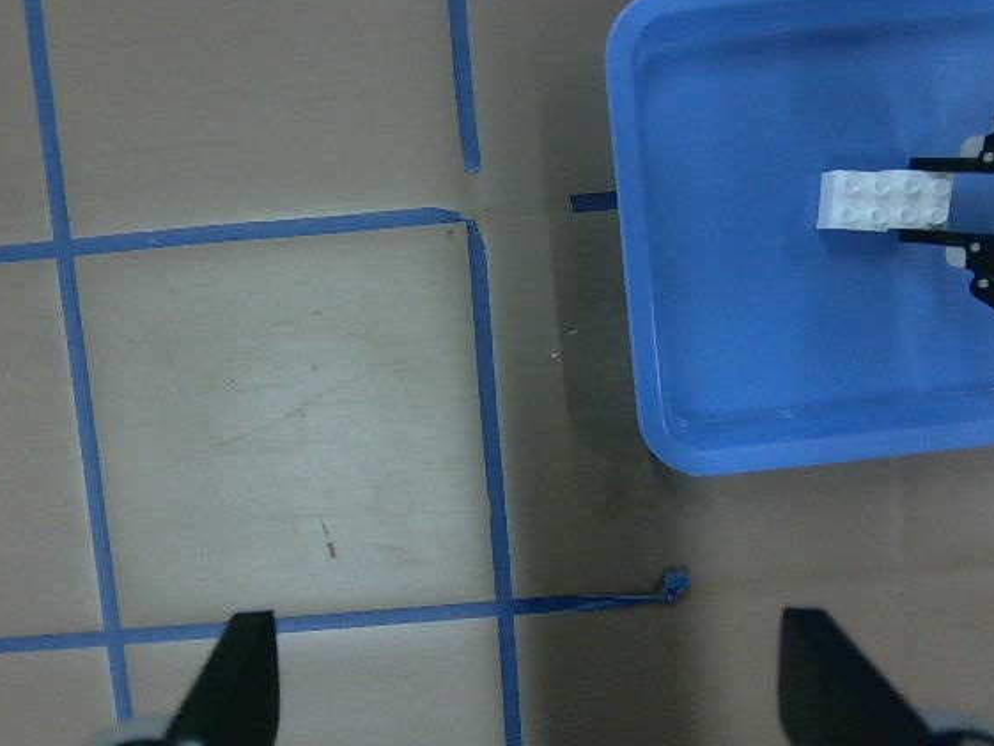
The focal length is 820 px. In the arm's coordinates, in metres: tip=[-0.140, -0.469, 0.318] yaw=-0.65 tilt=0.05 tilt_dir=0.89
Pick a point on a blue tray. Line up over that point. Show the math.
Blue tray: at (792, 342)
Going straight down, the gripper lands at: (494, 386)
Error right in the image ≈ 0.176 m
Error up in the image ≈ 0.022 m
Image right, in the arm's axes = (cos(yaw), sin(yaw)) = (cos(-0.65), sin(-0.65)) = (0.796, -0.605)
Image up, in the arm's axes = (-sin(yaw), cos(yaw)) = (0.605, 0.796)
Move = error right × image right + error up × image up = 0.176 × (0.796, -0.605) + 0.022 × (0.605, 0.796) = (0.153, -0.089) m
New position = tip + move = (-0.140, -0.469) + (0.153, -0.089) = (0.013, -0.558) m
Distance to move = √(0.153² + (-0.089)²) = 0.177 m
Lined up already (within 0.02 m)? 0.177 ≥ 0.02, so no
